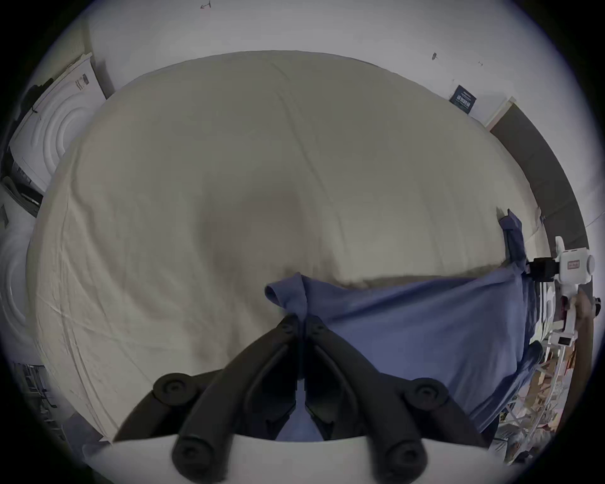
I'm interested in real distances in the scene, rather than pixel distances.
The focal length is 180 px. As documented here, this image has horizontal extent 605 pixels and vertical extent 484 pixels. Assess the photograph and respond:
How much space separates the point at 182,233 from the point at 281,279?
10.2 centimetres

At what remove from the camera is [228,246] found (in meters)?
0.143

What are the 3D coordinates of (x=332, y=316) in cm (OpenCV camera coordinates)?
(2.5, 6.2, 14.2)

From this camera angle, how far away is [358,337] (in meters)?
0.147

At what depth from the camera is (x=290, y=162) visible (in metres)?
0.177

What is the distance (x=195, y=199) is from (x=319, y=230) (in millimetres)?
124

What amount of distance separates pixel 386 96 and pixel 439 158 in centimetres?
21.1

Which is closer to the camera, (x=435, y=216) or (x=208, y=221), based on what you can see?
(x=208, y=221)

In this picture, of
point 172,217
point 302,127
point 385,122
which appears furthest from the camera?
point 385,122

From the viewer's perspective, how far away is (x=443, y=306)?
0.499ft

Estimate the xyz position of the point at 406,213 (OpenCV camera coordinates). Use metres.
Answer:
(0.117, -0.033, 0.178)

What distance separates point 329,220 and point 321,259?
3.8 centimetres

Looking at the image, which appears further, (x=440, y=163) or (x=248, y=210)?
(x=440, y=163)

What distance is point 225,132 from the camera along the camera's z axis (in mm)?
185

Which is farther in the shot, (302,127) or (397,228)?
(302,127)

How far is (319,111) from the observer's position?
21.9 centimetres

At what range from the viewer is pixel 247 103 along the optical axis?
0.212 meters

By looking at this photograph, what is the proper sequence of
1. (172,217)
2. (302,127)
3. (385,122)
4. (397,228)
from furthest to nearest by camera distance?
(385,122), (302,127), (397,228), (172,217)

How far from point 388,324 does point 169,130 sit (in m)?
0.379

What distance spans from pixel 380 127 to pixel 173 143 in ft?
1.000

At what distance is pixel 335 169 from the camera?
0.182m

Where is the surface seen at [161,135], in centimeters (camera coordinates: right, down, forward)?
(-21.0, -15.9, 17.8)

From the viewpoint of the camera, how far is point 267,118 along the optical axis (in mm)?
200
